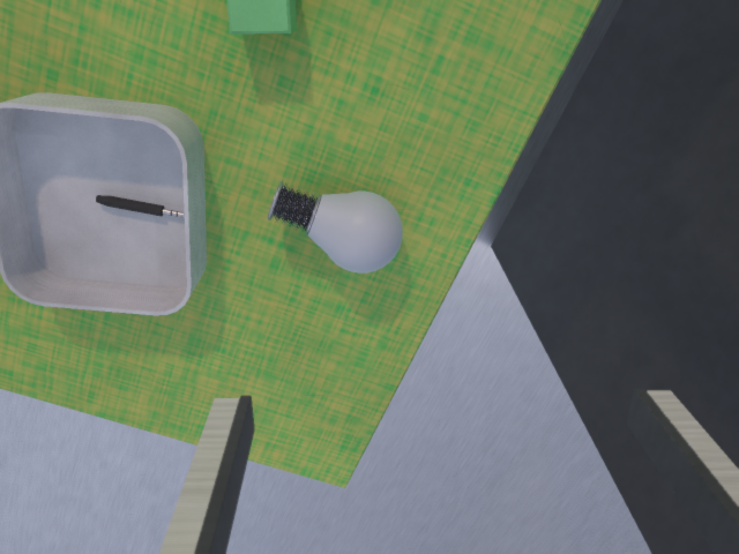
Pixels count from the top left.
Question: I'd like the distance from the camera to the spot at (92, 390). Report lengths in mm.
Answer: about 428 mm

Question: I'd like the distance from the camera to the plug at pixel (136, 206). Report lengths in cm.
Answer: about 35 cm

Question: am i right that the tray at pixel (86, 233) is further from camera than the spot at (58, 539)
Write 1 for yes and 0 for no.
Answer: 0

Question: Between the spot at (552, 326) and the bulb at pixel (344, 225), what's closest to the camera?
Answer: the bulb at pixel (344, 225)

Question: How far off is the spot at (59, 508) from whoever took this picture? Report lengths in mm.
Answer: about 1650 mm

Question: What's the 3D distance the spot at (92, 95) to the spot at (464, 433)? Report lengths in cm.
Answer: about 139 cm

